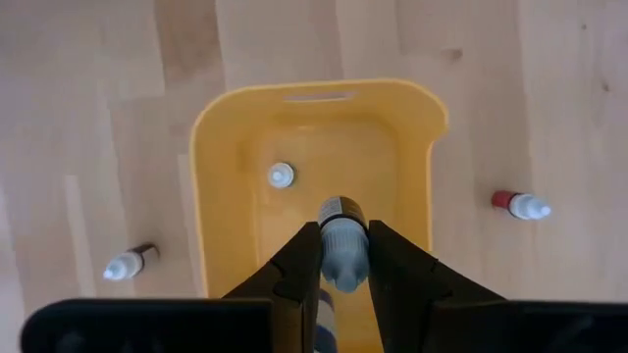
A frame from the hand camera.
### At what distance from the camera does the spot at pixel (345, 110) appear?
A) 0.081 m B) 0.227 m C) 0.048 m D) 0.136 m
B) 0.227 m

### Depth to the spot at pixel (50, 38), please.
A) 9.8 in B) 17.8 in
A) 9.8 in

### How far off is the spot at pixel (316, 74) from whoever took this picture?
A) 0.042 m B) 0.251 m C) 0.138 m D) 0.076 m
B) 0.251 m

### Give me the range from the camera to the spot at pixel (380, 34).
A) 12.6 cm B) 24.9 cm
B) 24.9 cm

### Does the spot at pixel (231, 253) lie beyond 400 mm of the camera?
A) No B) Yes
A) No

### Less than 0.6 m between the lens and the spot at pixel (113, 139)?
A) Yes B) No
A) Yes

